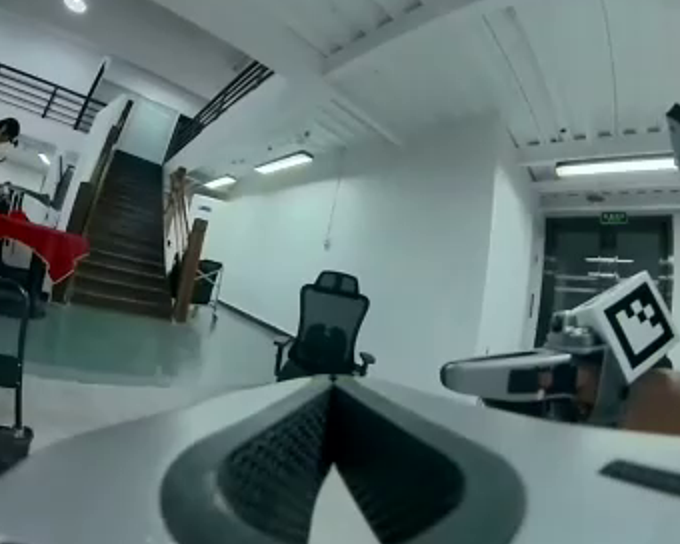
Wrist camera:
What is the depth value of the point at <315, 79>? I need it in feet.
About 6.7ft from the camera.
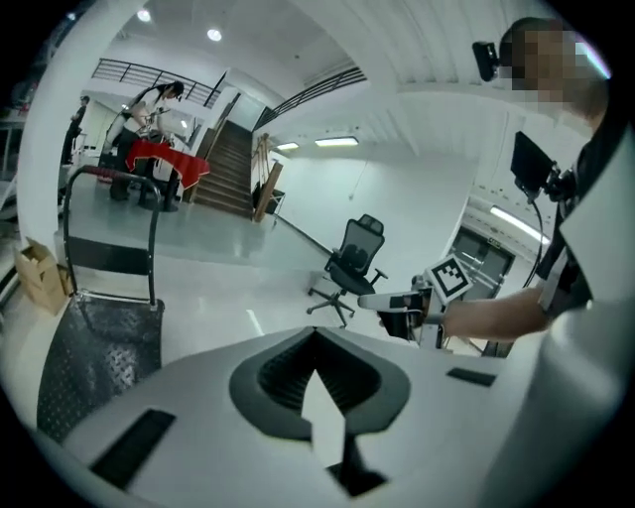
What is the depth value of the point at <449, 212>? I need it in feet.
About 5.4ft from the camera.
